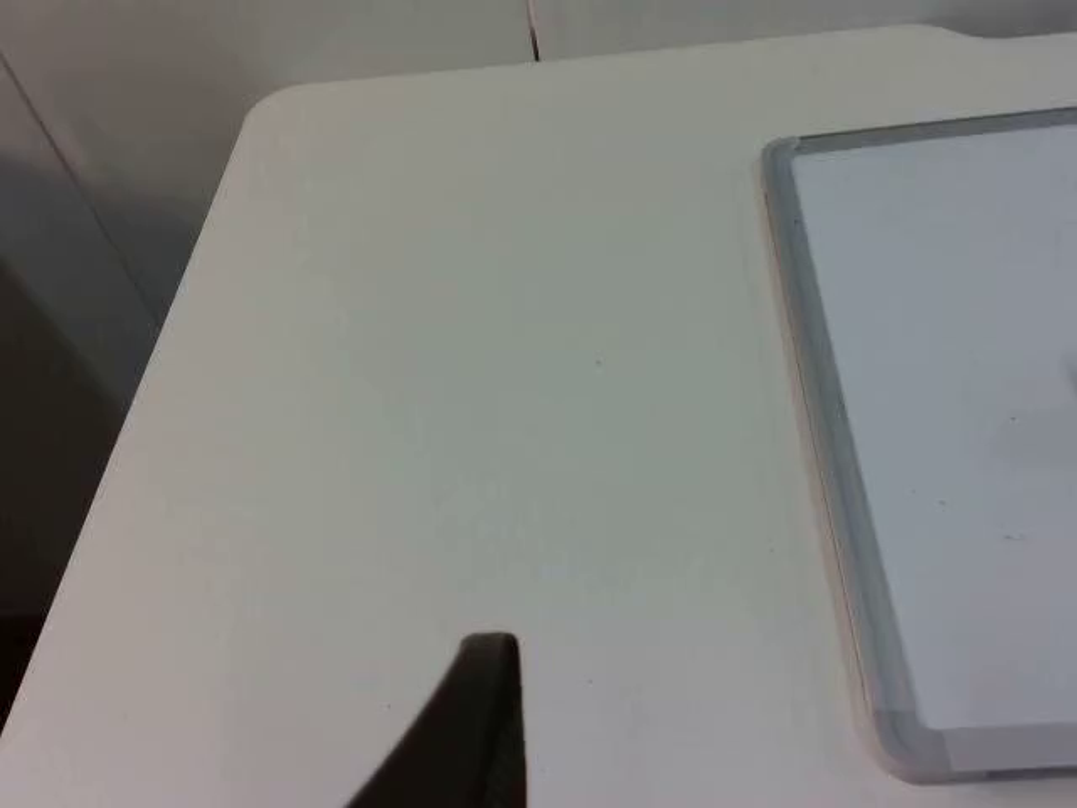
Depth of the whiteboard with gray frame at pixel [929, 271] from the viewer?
549 mm
